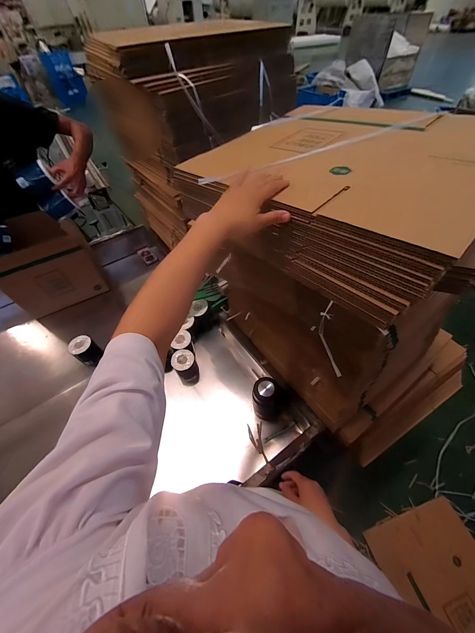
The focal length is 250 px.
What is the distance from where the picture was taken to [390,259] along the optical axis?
0.338 m

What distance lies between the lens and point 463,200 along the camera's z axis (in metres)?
0.361

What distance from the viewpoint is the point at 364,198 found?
395 millimetres

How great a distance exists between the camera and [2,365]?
1041 millimetres

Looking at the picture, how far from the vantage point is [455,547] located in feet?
4.171

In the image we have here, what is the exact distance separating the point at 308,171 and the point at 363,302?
0.878 ft

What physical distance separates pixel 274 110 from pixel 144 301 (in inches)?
40.02

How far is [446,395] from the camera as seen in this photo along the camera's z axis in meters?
0.978

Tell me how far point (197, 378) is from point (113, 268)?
3.034 ft

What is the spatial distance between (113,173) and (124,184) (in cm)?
11.4

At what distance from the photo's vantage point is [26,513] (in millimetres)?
170

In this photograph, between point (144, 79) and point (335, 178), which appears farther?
point (144, 79)

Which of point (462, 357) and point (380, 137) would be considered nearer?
point (380, 137)

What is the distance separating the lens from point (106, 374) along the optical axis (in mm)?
275

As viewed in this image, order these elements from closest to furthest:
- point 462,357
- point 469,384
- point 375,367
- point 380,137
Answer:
point 380,137
point 375,367
point 462,357
point 469,384

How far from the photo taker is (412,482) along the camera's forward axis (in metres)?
1.426

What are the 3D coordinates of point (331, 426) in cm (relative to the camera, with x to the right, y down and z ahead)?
(28.3, 33.2, 75.0)

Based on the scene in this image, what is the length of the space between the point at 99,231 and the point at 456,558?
333.0cm

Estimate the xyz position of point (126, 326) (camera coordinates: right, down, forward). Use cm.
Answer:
(-14.6, 1.3, 32.7)

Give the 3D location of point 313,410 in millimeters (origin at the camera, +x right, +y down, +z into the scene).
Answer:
(246, 303, 798)

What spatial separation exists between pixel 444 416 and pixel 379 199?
1.780m

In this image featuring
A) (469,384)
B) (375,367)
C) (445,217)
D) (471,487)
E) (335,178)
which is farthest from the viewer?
(469,384)
